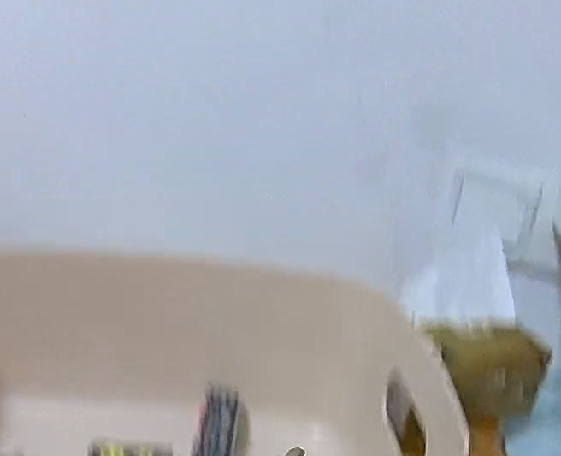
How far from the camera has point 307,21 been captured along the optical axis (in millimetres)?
561

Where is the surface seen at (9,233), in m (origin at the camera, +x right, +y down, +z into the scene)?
(-0.293, -0.005, 0.661)

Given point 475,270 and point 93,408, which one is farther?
point 475,270

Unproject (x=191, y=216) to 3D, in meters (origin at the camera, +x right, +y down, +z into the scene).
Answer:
(-0.087, -0.013, 0.629)

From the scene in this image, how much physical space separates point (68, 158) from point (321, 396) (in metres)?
0.372

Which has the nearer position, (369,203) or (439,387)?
(439,387)

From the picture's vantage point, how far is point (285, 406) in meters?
0.418

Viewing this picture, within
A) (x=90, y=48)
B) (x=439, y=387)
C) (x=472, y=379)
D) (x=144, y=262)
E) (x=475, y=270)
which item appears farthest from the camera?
(x=90, y=48)

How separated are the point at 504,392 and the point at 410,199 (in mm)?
205

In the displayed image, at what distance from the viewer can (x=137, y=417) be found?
406mm

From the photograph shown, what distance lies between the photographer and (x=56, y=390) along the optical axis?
40.5 centimetres

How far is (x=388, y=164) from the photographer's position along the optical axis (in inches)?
23.21

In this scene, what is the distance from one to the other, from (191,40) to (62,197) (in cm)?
21.0

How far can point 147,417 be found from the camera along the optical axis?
1.334ft

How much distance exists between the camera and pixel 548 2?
522 mm

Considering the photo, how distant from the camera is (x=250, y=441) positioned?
1.302 ft

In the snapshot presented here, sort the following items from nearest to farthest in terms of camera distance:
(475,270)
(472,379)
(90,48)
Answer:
(472,379) → (475,270) → (90,48)

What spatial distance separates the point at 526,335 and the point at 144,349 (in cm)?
30.3

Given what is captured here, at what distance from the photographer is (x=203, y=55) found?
58.2 centimetres

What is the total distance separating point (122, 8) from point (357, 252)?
0.325m

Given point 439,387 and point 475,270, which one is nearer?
point 439,387

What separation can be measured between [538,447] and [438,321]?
0.157 meters

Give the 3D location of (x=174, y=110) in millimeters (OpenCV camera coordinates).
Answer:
(-98, -114, 601)
